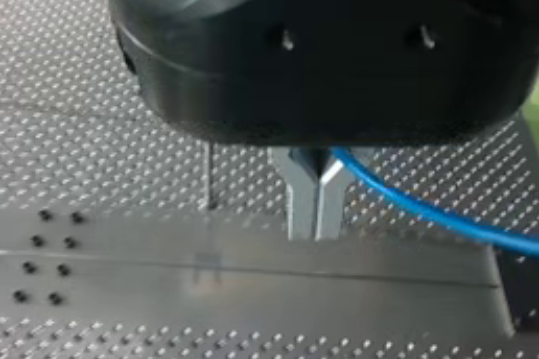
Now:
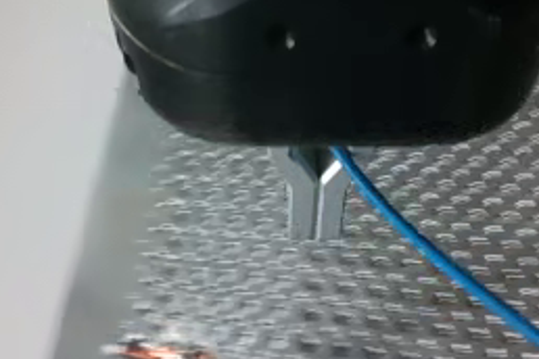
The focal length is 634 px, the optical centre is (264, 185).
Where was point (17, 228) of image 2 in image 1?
out of view
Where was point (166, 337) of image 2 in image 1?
out of view
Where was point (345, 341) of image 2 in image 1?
out of view
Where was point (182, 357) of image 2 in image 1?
out of view
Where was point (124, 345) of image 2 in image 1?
out of view
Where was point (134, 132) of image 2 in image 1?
out of view
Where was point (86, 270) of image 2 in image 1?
out of view
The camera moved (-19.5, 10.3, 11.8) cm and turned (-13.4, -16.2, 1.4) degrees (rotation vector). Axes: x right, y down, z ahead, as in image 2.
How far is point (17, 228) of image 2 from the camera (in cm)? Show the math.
In image 1: out of view, so can't triangulate
Depth ≈ 47.9 cm
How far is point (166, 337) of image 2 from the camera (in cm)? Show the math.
In image 1: out of view, so can't triangulate
Depth ≈ 41.6 cm
